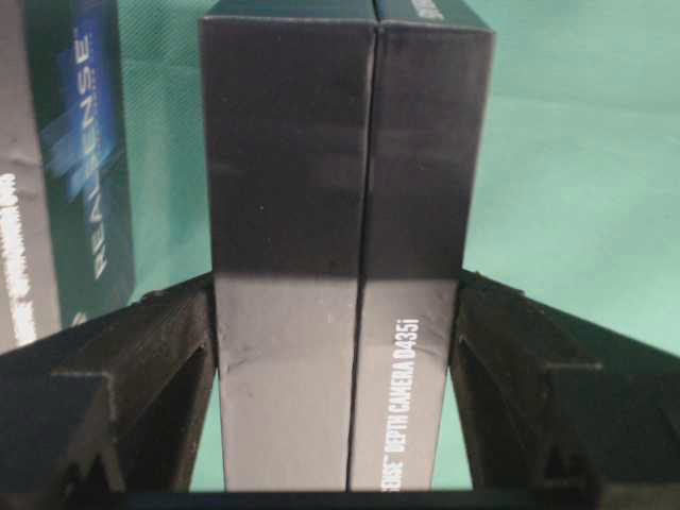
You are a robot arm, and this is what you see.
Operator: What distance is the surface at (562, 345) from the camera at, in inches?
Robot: 4.1in
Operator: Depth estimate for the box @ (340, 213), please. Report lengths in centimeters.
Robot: 12.6cm
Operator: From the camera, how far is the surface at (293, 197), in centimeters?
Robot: 12.4cm
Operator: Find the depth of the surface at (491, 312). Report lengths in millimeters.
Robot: 122mm
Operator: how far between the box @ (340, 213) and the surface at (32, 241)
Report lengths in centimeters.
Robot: 11.3cm
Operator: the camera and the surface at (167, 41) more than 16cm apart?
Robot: Yep
